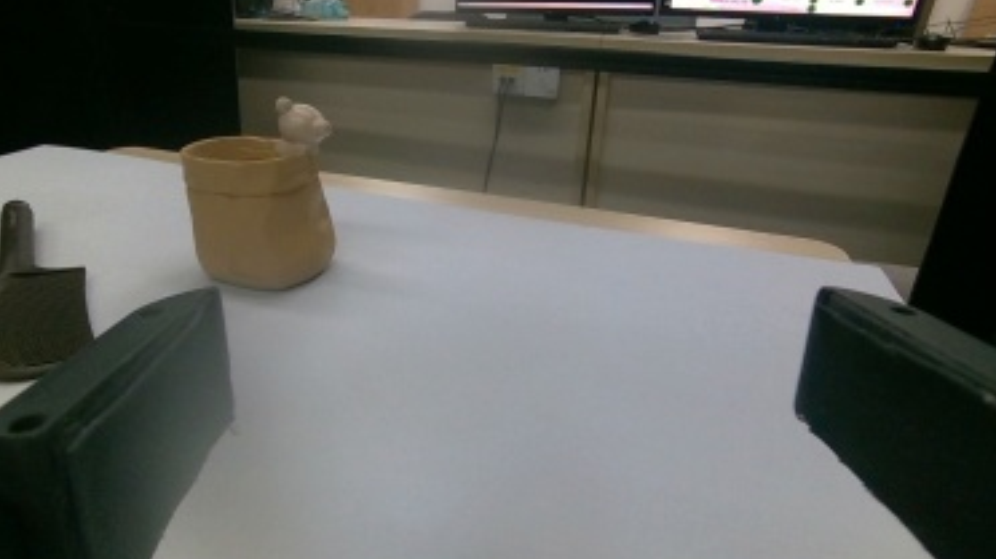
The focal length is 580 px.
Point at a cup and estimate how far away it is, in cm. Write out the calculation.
Position in the image: (258, 209)
Edge pixels: (189, 197), (323, 194)
Size in pixels = √((323 - 189)² + (197 - 194)²) = 134 px
True size ≈ 7.5 cm
Depth = focal length × true size / size in pixels = 580 × 7.5 / 134 = 32.5 cm
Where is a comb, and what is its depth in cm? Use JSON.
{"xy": [22, 303], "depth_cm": 30.9}
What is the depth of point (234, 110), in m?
1.44
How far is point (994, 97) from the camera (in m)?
0.90
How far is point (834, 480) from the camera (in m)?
0.22
